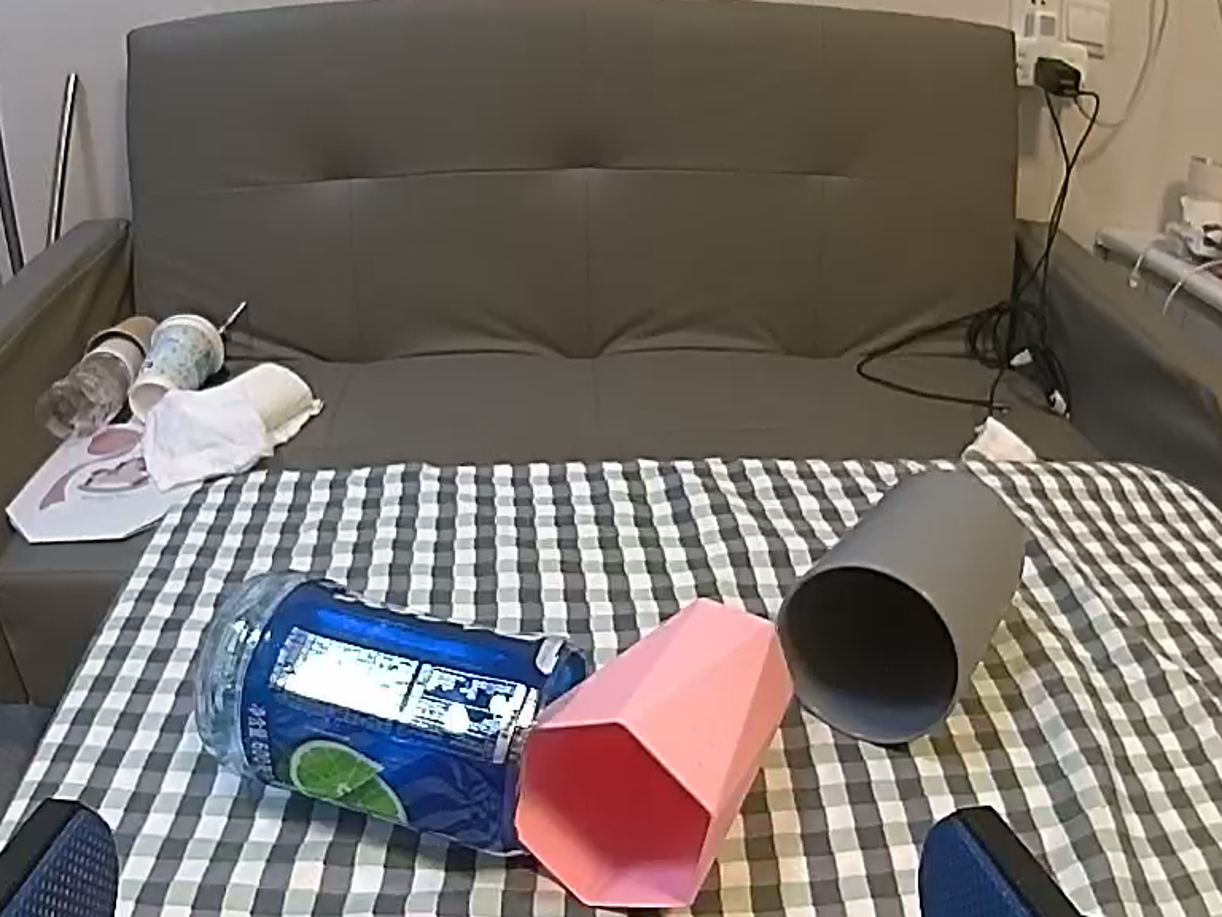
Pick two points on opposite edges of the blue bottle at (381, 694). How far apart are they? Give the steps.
True size ≈ 6.3 cm
Opposite edges: (346, 808), (408, 612)
Apparent size = √((408 - 346)² + (808 - 612)²) = 206 px
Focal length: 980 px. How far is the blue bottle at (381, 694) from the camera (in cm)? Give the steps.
Depth = focal length · true size / apparent size = 980 · 6.3 / 206 = 30.0 cm
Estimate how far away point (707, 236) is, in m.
1.163
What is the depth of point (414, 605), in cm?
41.4
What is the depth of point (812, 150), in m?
1.123
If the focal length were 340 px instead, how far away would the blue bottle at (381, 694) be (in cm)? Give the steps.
Depth = focal length · true size / apparent size = 340 · 6.3 / 206 = 10.4 cm
